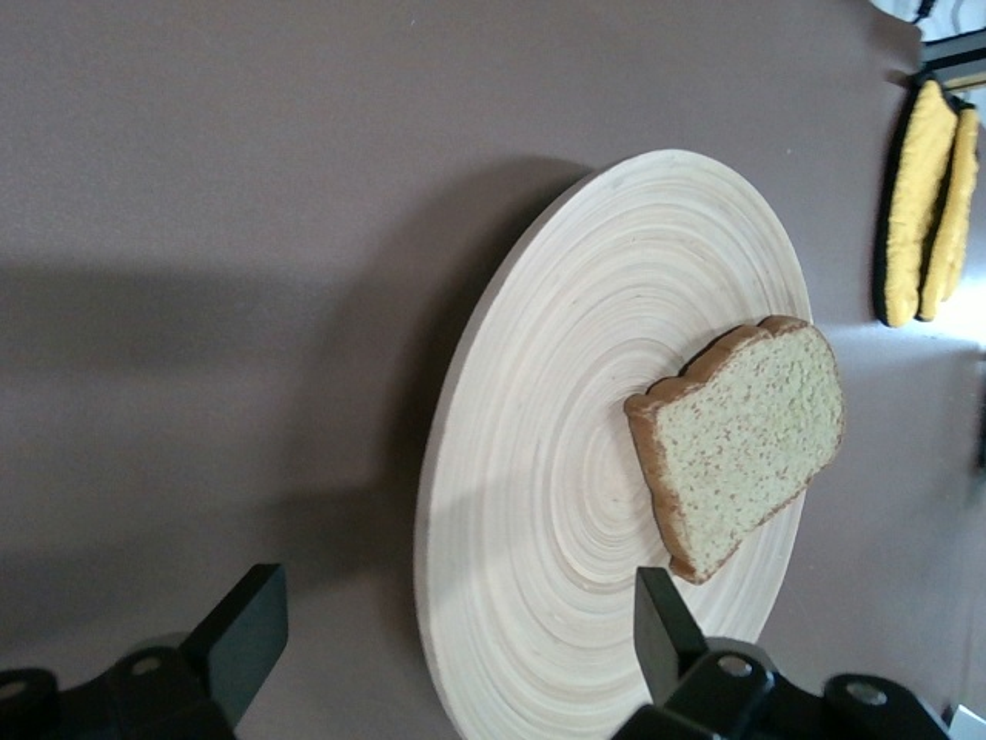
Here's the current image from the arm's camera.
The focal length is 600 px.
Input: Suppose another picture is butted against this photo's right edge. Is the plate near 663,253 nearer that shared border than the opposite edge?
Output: Yes.
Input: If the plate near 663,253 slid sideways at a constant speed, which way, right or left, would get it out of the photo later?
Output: Left.
